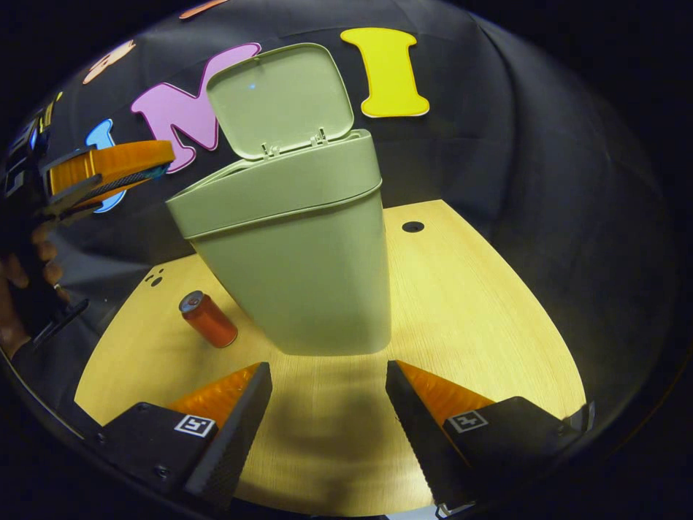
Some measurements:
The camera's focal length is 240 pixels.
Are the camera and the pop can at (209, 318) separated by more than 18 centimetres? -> Yep.
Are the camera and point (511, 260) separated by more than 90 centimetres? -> Nope.
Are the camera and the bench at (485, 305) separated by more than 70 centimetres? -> Nope.
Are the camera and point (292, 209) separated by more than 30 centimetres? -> Nope.
